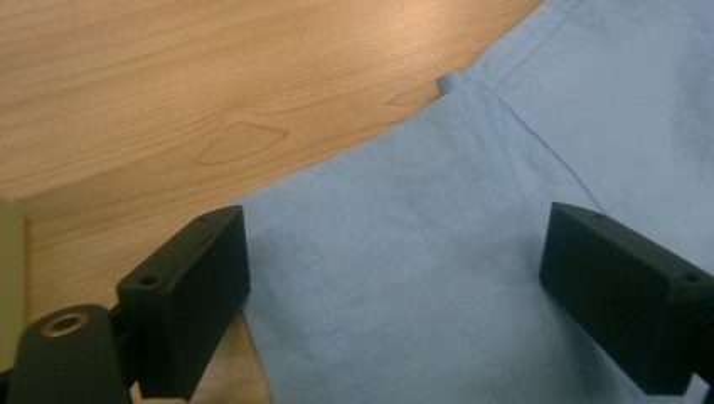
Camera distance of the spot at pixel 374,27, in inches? Its depth is about 6.0 inches.
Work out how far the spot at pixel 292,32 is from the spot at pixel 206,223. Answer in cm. 10.2 centimeters
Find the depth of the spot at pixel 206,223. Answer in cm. It's about 8.1 centimeters away.
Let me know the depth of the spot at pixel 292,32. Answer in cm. Close to 15.0 centimeters.
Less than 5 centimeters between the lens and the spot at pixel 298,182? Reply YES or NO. NO.
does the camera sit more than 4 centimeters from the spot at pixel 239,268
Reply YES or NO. YES.
